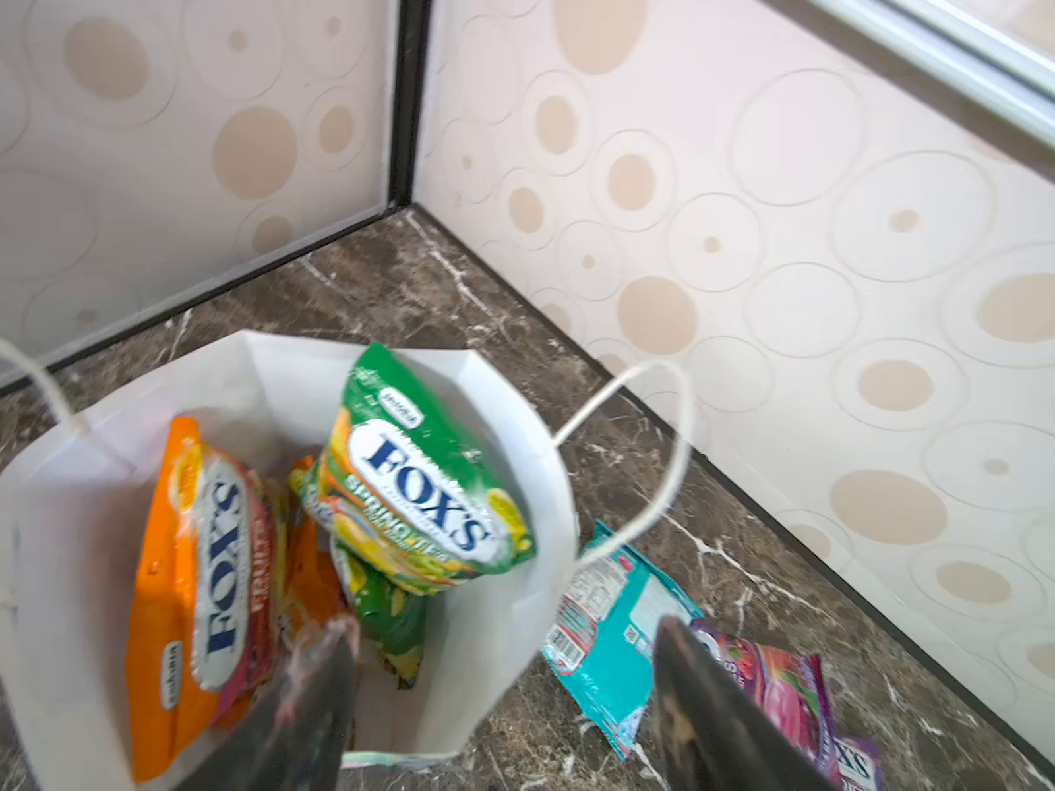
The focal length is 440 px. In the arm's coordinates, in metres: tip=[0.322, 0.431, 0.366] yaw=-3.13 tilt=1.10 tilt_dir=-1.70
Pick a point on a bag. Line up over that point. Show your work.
Bag: at (256, 385)
Where the gripper would land: (397, 703)
Gap right in the picture ≈ -0.106 m
Gap up in the picture ≈ 0.131 m
Picture right, in the arm's axes = (cos(yaw), sin(yaw)) = (cos(-3.13), sin(-3.13)) = (-1.000, -0.012)
Picture up, in the arm's axes = (-sin(yaw), cos(yaw)) = (0.012, -1.000)
Move = gap right · picture right + gap up · picture up = -0.106 · (-1.000, -0.012) + 0.131 · (0.012, -1.000) = (0.108, -0.130) m
Target = tip + move = (0.322, 0.431) + (0.108, -0.130) = (0.430, 0.301) m
Distance to move = √(0.108² + (-0.130)²) = 0.169 m
Already lined up (within 0.02 m)? 0.169 ≥ 0.02, so no
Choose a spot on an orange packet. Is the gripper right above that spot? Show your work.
Orange packet: at (203, 616)
Where the gripper would land: (397, 703)
Gap right in the picture ≈ -0.100 m
Gap up in the picture ≈ 0.024 m
Picture right, in the arm's axes = (cos(yaw), sin(yaw)) = (cos(-3.13), sin(-3.13)) = (-1.000, -0.012)
Picture up, in the arm's axes = (-sin(yaw), cos(yaw)) = (0.012, -1.000)
Move = gap right · picture right + gap up · picture up = -0.100 · (-1.000, -0.012) + 0.024 · (0.012, -1.000) = (0.100, -0.023) m
Target = tip + move = (0.322, 0.431) + (0.100, -0.023) = (0.422, 0.408) m
Distance to move = √(0.100² + (-0.023)²) = 0.103 m
Lined up (within 0.02 m)? 0.103 ≥ 0.02, so no
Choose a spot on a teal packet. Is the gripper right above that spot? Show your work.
Teal packet: at (616, 602)
Where the gripper would land: (397, 703)
Gap right in the picture ≈ 0.200 m
Gap up in the picture ≈ 0.076 m
Picture right, in the arm's axes = (cos(yaw), sin(yaw)) = (cos(-3.13), sin(-3.13)) = (-1.000, -0.012)
Picture up, in the arm's axes = (-sin(yaw), cos(yaw)) = (0.012, -1.000)
Move = gap right · picture right + gap up · picture up = 0.200 · (-1.000, -0.012) + 0.076 · (0.012, -1.000) = (-0.199, -0.078) m
Target = tip + move = (0.322, 0.431) + (-0.199, -0.078) = (0.123, 0.353) m
Distance to move = √((-0.199)² + (-0.078)²) = 0.214 m
Lined up (within 0.02 m)? 0.214 ≥ 0.02, so no
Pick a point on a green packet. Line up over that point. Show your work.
Green packet: at (405, 492)
Where the gripper would land: (397, 703)
Gap right in the picture ≈ -0.019 m
Gap up in the picture ≈ 0.079 m
Picture right, in the arm's axes = (cos(yaw), sin(yaw)) = (cos(-3.13), sin(-3.13)) = (-1.000, -0.012)
Picture up, in the arm's axes = (-sin(yaw), cos(yaw)) = (0.012, -1.000)
Move = gap right · picture right + gap up · picture up = -0.019 · (-1.000, -0.012) + 0.079 · (0.012, -1.000) = (0.020, -0.079) m
Target = tip + move = (0.322, 0.431) + (0.020, -0.079) = (0.342, 0.352) m
Distance to move = √(0.020² + (-0.079)²) = 0.081 m
Already lined up (within 0.02 m)? 0.081 ≥ 0.02, so no
